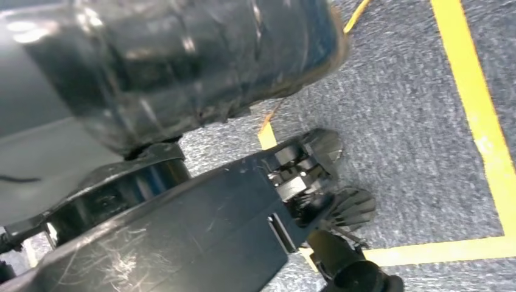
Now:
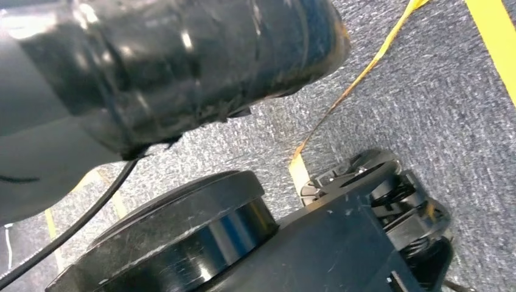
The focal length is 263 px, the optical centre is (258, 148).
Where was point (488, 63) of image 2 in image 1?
[439, 43]
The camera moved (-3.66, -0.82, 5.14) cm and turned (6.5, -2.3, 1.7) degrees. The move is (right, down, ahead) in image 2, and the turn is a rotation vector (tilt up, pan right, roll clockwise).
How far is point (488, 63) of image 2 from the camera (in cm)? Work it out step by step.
Same point in image 1: (439, 43)
Lens distortion: small
With the camera's turn undone = (439, 43) rotated by (-6.5, 2.3, -1.7) degrees = (445, 68)
Disparity in x = 445 - 488 = -43 px
Pixels from centre = 445 - 258 = 187 px
Depth = (focal length * move right - pixels from centre * move ahead) / disparity = (263 * (-3.66) - 187 * 5.14) / (-43) = (-962.58 - 961.18) / (-43) = -1923.76 / (-43) = 44.7 cm
